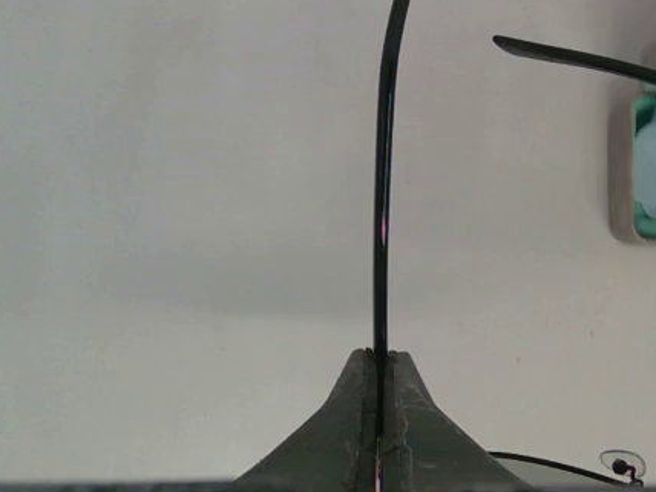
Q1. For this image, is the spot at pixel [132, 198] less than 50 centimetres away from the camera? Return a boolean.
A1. True

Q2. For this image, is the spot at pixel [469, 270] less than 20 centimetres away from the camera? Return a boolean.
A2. False

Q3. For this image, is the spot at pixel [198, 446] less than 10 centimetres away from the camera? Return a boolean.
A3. False

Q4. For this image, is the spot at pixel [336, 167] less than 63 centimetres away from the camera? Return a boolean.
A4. True

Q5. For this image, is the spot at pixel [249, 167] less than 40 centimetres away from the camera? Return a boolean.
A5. True

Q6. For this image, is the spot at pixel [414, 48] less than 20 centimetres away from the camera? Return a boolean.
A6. False

